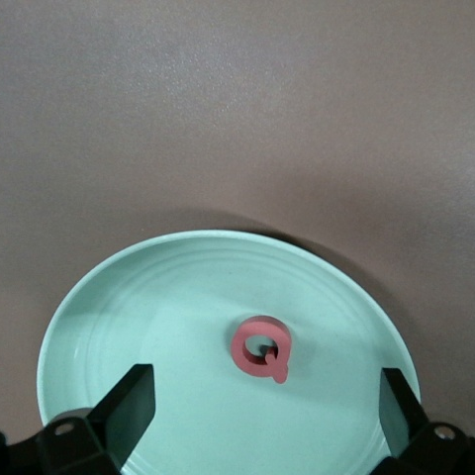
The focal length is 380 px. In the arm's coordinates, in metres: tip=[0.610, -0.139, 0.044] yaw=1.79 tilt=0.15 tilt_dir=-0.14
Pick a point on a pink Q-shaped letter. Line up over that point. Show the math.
Pink Q-shaped letter: at (263, 349)
Going straight down, the gripper lands at: (276, 342)
Offset right in the image ~ -0.008 m
Offset up in the image ~ -0.007 m
Image right, in the arm's axes = (cos(yaw), sin(yaw)) = (cos(1.79), sin(1.79)) = (-0.217, 0.976)
Image up, in the arm's axes = (-sin(yaw), cos(yaw)) = (-0.976, -0.217)
Move = offset right * image right + offset up * image up = -0.008 * (-0.217, 0.976) + (-0.007) * (-0.976, -0.217) = (0.009, -0.006) m
Goal = tip + move = (0.610, -0.139) + (0.009, -0.006) = (0.619, -0.145) m
Length of the move = sqrt(0.009**2 + (-0.006)**2) = 0.011 m
Lined up already (within 0.02 m)? 0.011 < 0.02, so yes
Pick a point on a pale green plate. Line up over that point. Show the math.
Pale green plate: at (122, 308)
Going straight down, the gripper lands at: (276, 342)
Offset right in the image ~ -0.083 m
Offset up in the image ~ 0.018 m
Image right, in the arm's axes = (cos(yaw), sin(yaw)) = (cos(1.79), sin(1.79)) = (-0.217, 0.976)
Image up, in the arm's axes = (-sin(yaw), cos(yaw)) = (-0.976, -0.217)
Move = offset right * image right + offset up * image up = -0.083 * (-0.217, 0.976) + 0.018 * (-0.976, -0.217) = (0.000, -0.085) m
Goal = tip + move = (0.610, -0.139) + (0.000, -0.085) = (0.610, -0.224) m
Length of the move = sqrt(0.000**2 + (-0.085)**2) = 0.085 m
Lined up already (within 0.02 m)? 0.085 >= 0.02, so no
